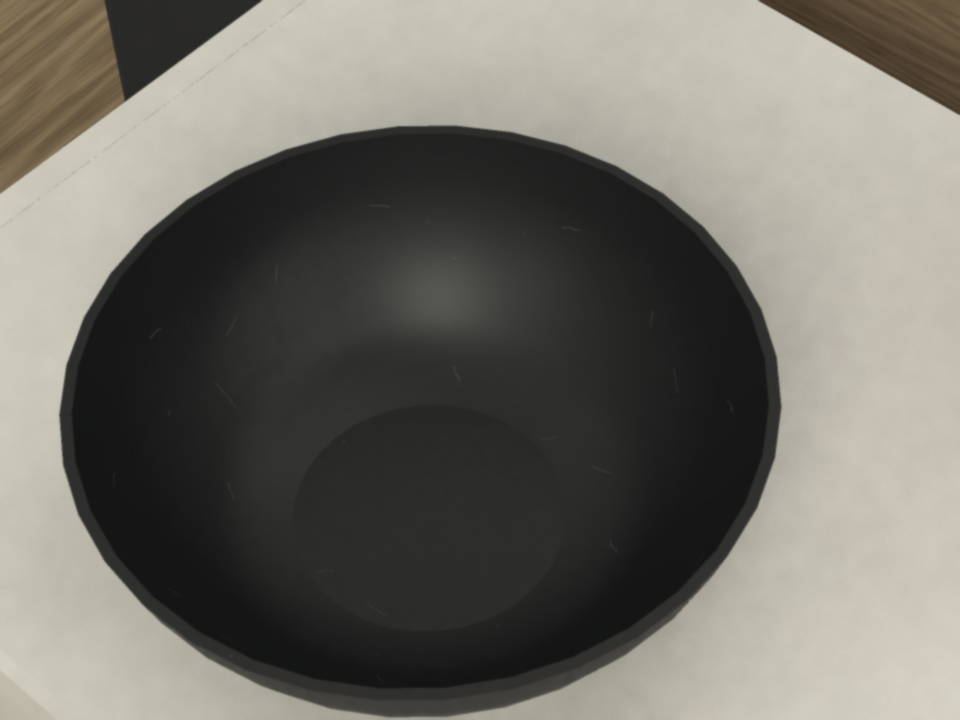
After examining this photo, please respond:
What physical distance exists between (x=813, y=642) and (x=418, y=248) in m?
0.15

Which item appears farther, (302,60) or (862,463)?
(302,60)

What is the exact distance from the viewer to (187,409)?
610mm

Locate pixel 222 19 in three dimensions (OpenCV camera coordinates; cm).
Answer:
(-25.3, -33.5, 229.2)

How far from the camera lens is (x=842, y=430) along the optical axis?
63.0cm

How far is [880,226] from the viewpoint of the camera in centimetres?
67.4

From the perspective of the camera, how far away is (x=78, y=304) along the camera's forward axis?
66.3 cm

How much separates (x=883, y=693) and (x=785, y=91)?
21.0 cm

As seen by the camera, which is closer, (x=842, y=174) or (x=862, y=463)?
(x=862, y=463)

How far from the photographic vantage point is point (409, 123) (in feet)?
2.31

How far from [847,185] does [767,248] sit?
3.5 centimetres

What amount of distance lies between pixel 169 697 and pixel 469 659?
0.249 feet

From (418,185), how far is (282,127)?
0.297 ft

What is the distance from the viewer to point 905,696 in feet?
1.90

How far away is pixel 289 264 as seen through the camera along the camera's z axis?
628mm

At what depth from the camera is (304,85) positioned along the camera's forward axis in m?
0.71

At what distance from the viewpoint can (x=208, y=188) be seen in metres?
0.61

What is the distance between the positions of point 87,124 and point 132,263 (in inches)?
39.38

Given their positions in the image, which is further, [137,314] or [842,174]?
[842,174]

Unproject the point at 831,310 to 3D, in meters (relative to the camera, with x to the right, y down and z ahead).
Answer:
(0.099, -0.014, 0.655)

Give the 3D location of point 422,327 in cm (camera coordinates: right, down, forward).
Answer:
(-1.6, -0.9, 63.8)
